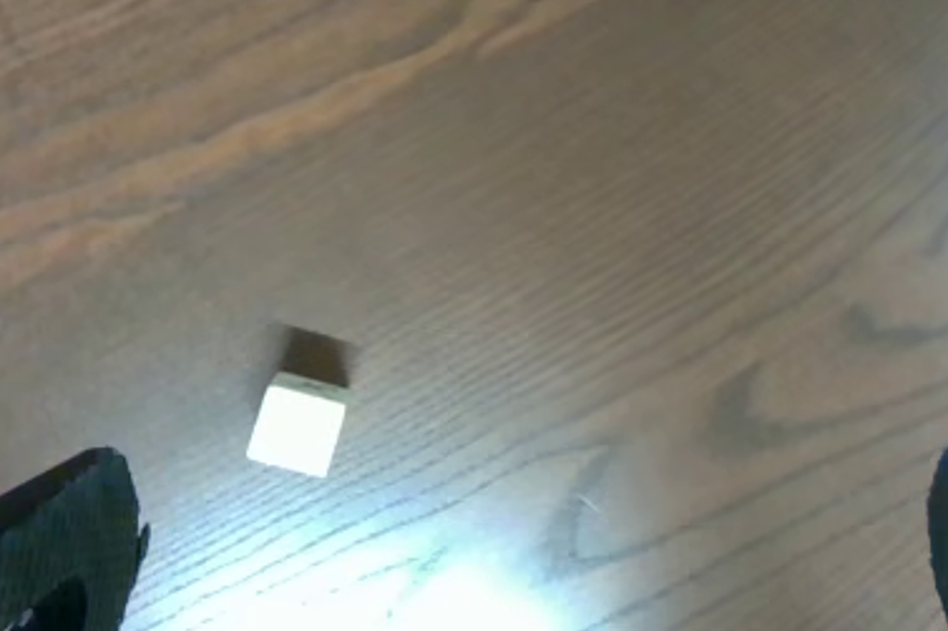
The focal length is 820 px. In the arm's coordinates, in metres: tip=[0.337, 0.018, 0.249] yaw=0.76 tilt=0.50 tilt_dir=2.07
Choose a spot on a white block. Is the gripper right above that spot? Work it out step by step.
White block: pixel (290, 443)
Spot straight below the gripper: (438, 323)
Offset right in the image: about -0.057 m
Offset up in the image: about -0.042 m
Image right, in the arm's axes = (cos(yaw), sin(yaw)) = (cos(0.76), sin(0.76)) = (0.725, 0.689)
Image up, in the arm's axes = (-sin(yaw), cos(yaw)) = (-0.689, 0.725)
Move = offset right * image right + offset up * image up = -0.057 * (0.725, 0.689) + (-0.042) * (-0.689, 0.725) = (-0.012, -0.070) m
Goal = tip + move = (0.337, 0.018) + (-0.012, -0.070) = (0.325, -0.052) m
Length of the move = sqrt((-0.012)^2 + (-0.070)^2) = 0.071 m
Lined up (within 0.02 m)? 0.071 >= 0.02, so no
